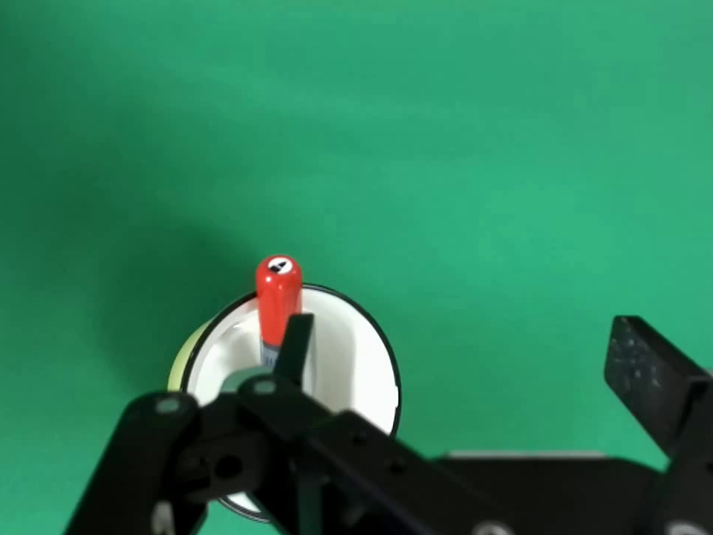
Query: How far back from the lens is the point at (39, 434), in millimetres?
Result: 253
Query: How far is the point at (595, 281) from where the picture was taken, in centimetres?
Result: 42.2
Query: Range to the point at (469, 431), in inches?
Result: 14.0
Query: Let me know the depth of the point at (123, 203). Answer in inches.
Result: 11.1
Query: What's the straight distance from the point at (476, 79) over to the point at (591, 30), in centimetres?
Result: 14.0
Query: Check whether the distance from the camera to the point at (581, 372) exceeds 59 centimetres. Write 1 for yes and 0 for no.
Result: 0
